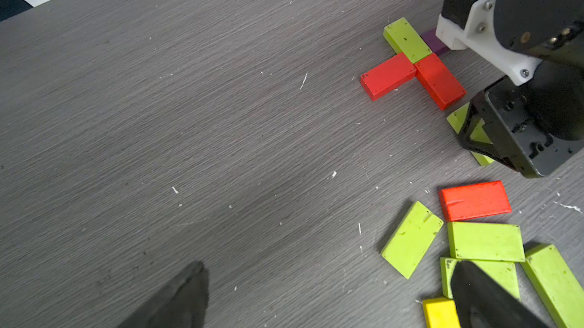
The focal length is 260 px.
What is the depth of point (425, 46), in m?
0.31
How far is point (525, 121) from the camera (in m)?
0.18
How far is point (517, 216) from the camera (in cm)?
25.4
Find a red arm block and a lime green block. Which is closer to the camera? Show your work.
Red arm block: at (436, 77), depth ≈ 29.3 cm
Lime green block: at (572, 311), depth ≈ 21.3 cm
Depths: 21.3 < 29.3
Answer: lime green block
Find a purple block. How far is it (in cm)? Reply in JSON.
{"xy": [436, 48], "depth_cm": 30.7}
